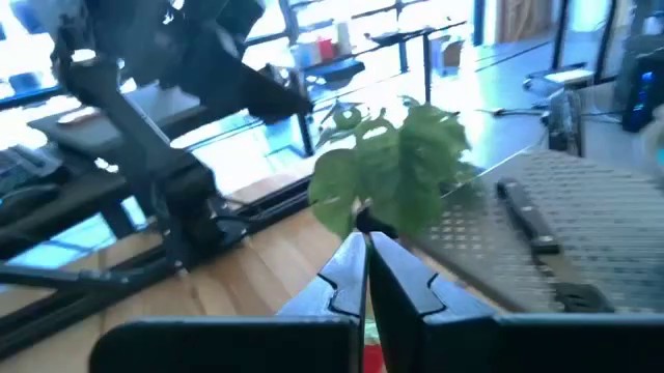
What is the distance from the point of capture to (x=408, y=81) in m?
3.941

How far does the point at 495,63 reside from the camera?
417.3 centimetres

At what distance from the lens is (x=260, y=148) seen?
10.359ft

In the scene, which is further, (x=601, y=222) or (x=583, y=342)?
(x=601, y=222)

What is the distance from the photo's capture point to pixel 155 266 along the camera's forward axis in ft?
1.675

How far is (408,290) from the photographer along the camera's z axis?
67 millimetres

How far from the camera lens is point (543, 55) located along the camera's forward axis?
4157 mm

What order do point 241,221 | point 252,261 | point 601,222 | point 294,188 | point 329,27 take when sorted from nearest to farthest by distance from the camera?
1. point 601,222
2. point 252,261
3. point 241,221
4. point 294,188
5. point 329,27

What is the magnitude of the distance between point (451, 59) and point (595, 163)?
14.245ft

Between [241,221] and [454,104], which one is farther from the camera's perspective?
[454,104]

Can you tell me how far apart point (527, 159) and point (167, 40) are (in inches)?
14.74

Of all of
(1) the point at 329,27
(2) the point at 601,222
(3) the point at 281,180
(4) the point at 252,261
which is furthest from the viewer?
(1) the point at 329,27

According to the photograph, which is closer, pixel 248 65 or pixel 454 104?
pixel 248 65

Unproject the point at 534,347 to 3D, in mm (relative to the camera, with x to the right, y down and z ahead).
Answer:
(20, 17, 34)

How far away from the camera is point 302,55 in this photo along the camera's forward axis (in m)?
2.230

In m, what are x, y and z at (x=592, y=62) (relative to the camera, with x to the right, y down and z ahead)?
(2.268, -1.106, 2.959)

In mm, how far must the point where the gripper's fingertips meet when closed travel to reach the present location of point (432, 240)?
194

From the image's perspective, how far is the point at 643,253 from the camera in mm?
227

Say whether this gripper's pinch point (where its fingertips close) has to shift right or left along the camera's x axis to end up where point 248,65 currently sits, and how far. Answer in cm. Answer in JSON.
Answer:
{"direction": "left", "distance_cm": 8.2}

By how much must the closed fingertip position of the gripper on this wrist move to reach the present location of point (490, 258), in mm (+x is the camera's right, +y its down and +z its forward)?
(106, 37, 147)

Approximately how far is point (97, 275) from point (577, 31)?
4598mm

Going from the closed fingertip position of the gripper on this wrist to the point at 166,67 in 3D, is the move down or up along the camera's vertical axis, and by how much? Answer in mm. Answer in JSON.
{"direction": "up", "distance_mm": 114}

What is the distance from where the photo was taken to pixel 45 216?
0.637 meters

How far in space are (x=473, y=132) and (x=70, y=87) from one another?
265.3cm

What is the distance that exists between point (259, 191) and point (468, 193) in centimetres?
47.4

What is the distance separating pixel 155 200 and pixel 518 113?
3.011 metres

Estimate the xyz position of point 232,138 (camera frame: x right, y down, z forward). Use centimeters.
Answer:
(-111.8, -51.2, 355.1)
